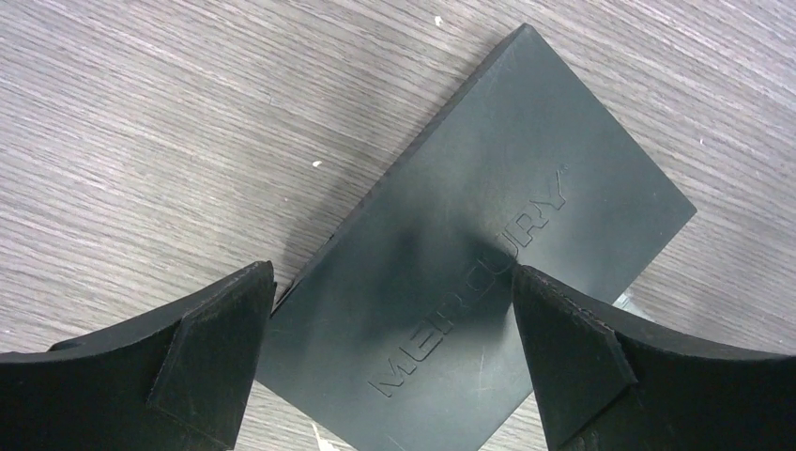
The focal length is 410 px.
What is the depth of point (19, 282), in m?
0.154
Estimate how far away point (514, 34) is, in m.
0.138
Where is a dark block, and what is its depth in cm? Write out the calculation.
Location: (523, 183)
Opposite edges: (325, 425), (609, 114)
Apparent size = √((609 − 325)² + (425 − 114)²) = 421 px
Physical size ≈ 15.7 cm
Distance from the camera = focal length × physical size ÷ apparent size = 410 × 15.7 ÷ 421 = 15.3 cm
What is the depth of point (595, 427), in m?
0.088
